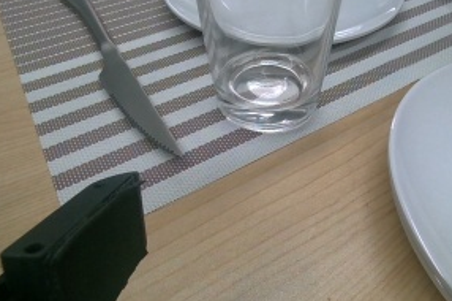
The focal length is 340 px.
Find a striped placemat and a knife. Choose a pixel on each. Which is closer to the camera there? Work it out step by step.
Striped placemat: at (446, 26), depth ≈ 27.8 cm
Knife: at (119, 81), depth ≈ 22.0 cm
Comparison: 22.0 < 27.8
Closer to the camera: knife
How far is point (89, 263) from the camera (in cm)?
6.7
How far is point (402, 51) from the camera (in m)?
0.255
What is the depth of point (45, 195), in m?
0.172
